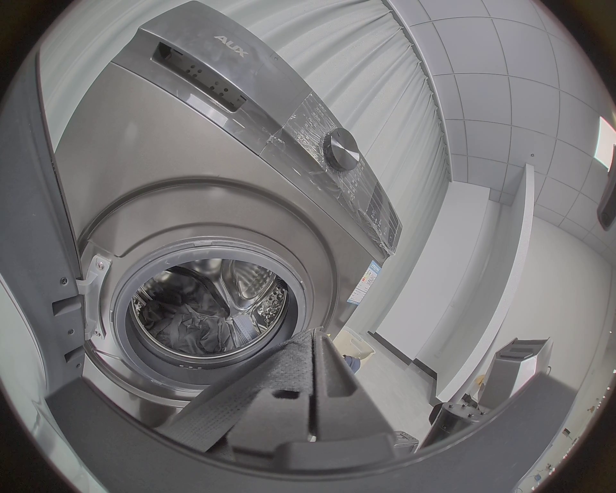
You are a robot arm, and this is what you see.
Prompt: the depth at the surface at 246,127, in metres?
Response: 0.142 metres

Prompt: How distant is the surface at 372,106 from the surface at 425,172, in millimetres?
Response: 1128 millimetres

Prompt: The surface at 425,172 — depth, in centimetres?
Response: 152.4 centimetres

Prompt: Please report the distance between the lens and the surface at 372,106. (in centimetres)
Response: 83.8 centimetres

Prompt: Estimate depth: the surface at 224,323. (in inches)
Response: 19.4 inches

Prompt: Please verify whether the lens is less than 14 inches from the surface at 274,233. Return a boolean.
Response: True

